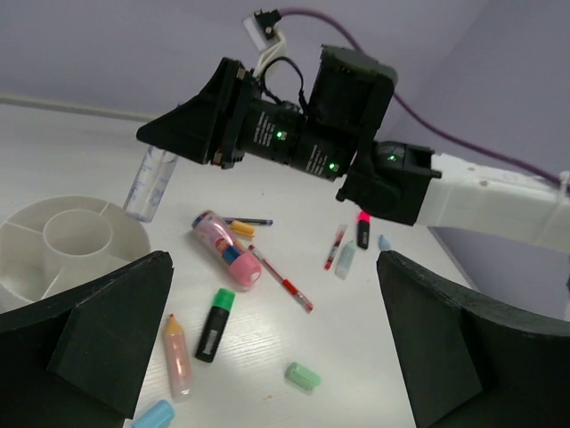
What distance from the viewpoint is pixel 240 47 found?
0.70 meters

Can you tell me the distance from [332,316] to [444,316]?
1.656 feet

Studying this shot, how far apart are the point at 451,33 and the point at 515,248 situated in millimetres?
547

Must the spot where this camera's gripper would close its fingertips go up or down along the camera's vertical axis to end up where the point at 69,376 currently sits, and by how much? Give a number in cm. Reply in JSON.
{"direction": "down", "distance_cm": 2.1}

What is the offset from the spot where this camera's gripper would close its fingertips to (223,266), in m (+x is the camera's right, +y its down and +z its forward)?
(-0.093, 0.057, 0.396)

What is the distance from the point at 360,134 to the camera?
30.8cm

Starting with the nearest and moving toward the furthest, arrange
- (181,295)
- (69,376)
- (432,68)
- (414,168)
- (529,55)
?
(69,376)
(414,168)
(181,295)
(529,55)
(432,68)

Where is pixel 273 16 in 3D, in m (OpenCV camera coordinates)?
(-0.013, -0.187, 0.320)

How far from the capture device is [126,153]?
615 millimetres

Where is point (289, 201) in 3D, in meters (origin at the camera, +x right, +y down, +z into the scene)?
(0.003, -0.035, 0.721)

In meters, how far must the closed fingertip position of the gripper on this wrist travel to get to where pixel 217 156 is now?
0.20

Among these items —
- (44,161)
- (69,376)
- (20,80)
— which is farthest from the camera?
(20,80)

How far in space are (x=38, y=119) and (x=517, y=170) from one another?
37.50 inches

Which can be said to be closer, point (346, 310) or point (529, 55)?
point (346, 310)

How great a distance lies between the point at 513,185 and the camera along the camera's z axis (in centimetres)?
30.2

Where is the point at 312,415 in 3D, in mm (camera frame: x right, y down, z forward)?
(32, 256, 450)

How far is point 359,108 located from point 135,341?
0.25 meters

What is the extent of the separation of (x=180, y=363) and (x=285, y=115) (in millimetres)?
308

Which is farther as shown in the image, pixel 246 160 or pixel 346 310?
pixel 246 160

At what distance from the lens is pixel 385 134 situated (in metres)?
1.08

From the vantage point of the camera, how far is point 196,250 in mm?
544

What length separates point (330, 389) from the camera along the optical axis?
48.7 centimetres

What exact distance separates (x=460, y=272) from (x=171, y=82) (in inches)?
30.46

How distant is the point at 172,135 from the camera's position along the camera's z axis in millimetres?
330

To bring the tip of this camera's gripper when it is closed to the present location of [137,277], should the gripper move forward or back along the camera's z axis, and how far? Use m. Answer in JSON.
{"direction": "back", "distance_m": 0.031}

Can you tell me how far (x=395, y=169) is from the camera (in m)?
0.31

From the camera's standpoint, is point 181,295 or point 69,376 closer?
point 69,376
